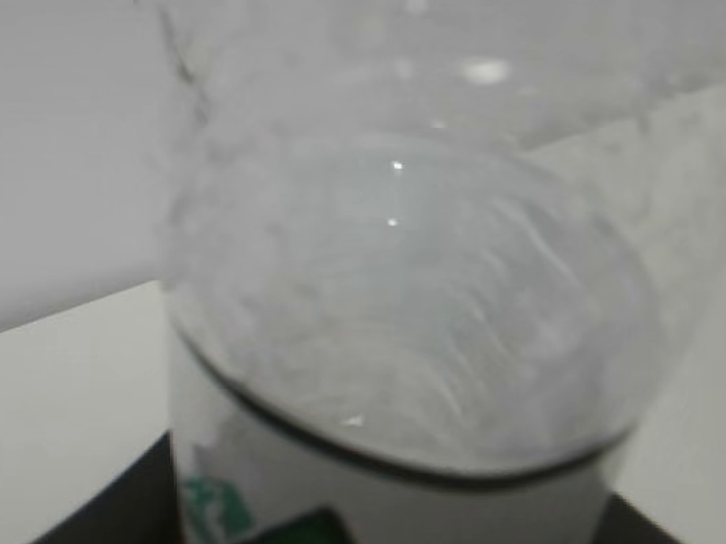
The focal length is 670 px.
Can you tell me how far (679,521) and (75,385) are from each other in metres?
0.259

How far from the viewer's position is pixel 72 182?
13.28 inches

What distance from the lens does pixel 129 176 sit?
0.343 m

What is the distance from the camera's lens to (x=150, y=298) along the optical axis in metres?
0.361

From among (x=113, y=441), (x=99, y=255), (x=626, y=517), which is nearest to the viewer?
(x=626, y=517)

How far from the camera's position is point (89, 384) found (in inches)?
12.55

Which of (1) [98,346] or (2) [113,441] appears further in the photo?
(1) [98,346]

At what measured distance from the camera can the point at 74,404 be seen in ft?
1.017

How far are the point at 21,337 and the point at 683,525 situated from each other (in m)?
0.321

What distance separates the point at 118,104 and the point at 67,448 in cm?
15.9

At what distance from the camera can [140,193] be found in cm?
35.0

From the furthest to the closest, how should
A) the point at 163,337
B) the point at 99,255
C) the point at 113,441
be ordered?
the point at 99,255 > the point at 163,337 > the point at 113,441

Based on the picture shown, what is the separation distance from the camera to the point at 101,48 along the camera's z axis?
30.1 cm

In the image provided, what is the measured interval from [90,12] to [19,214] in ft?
0.368

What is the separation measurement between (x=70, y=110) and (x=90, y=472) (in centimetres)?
16.5

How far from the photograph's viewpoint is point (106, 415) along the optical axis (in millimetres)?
300

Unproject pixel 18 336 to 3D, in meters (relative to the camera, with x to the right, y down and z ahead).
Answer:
(-0.186, 0.035, 0.361)

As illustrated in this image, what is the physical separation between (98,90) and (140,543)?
0.282 metres

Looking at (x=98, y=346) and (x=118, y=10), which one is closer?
(x=118, y=10)

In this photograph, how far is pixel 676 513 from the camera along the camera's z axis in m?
0.212

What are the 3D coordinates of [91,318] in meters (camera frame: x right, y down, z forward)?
(-0.145, 0.025, 0.358)

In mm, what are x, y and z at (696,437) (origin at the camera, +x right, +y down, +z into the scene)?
(112, 55, 230)
